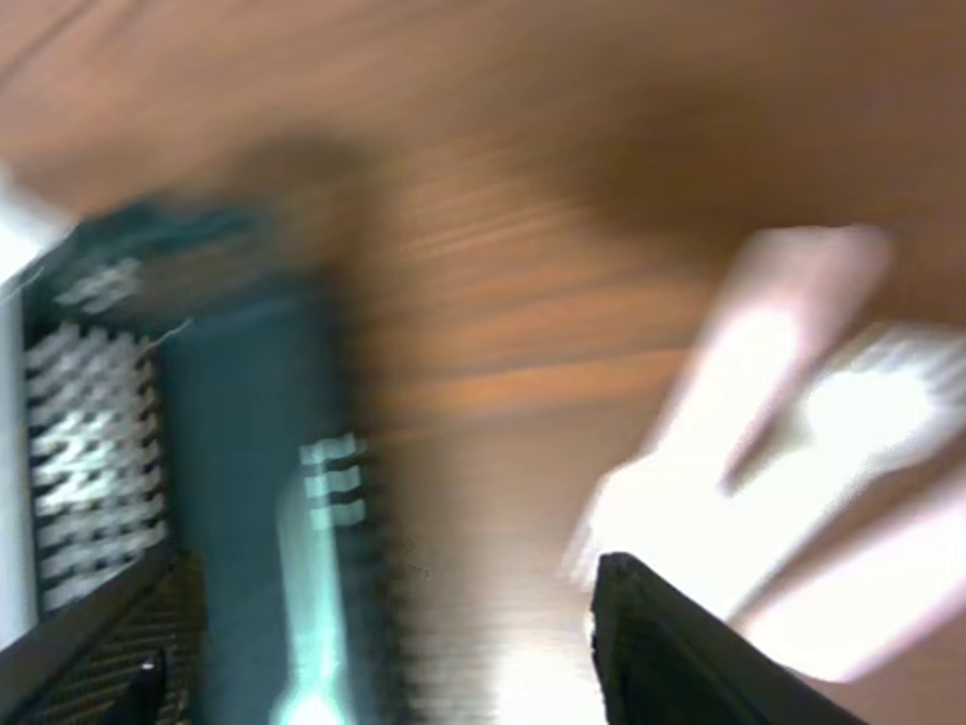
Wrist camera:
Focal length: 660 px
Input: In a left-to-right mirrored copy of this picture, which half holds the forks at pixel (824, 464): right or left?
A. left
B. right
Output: A.
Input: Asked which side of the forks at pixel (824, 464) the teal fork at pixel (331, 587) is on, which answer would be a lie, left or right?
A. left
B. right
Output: B.
